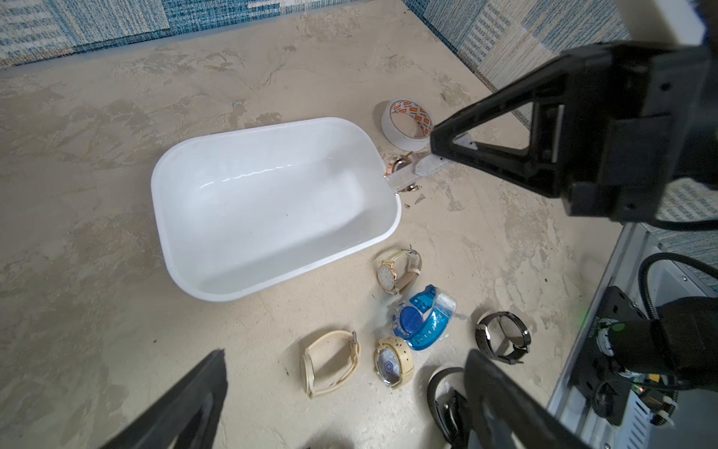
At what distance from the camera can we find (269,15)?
45.7 centimetres

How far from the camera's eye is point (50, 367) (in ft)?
0.696

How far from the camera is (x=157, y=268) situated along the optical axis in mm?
260

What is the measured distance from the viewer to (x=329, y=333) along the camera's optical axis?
10.51 inches

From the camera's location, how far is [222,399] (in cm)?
9.1

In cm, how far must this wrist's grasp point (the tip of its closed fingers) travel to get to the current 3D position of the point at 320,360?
19.6

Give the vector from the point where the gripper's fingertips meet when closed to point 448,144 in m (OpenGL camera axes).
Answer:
(0.070, 0.097, -0.077)

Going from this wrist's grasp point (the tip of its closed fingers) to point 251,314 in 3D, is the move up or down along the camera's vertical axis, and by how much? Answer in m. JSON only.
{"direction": "down", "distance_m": 0.045}

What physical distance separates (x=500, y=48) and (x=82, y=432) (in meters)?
0.814

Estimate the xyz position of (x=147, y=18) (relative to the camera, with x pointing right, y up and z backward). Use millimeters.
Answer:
(-304, 285, -383)

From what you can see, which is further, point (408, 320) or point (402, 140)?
point (402, 140)

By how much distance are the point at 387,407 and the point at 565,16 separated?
65.3 cm

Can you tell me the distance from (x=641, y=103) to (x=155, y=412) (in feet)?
0.659

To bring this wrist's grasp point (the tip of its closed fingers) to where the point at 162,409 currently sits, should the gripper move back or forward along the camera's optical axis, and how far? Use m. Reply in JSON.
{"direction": "back", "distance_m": 0.028}

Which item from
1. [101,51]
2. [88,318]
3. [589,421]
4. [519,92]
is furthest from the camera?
[101,51]

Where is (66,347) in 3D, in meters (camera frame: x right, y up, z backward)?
(-0.246, -0.107, -0.220)

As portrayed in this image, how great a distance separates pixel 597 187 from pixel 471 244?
0.889 feet

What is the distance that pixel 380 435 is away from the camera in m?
0.255

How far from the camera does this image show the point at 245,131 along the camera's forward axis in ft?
0.906

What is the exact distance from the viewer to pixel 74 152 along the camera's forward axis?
282mm

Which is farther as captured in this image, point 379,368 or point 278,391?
point 379,368

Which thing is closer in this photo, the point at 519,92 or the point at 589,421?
the point at 519,92

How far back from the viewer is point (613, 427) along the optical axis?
0.321 metres

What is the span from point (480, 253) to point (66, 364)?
474 mm

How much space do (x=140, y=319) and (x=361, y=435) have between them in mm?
241

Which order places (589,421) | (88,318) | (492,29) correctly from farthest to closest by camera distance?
(492,29) → (589,421) → (88,318)

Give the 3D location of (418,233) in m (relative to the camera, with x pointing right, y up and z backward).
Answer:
(0.102, -0.021, -0.359)
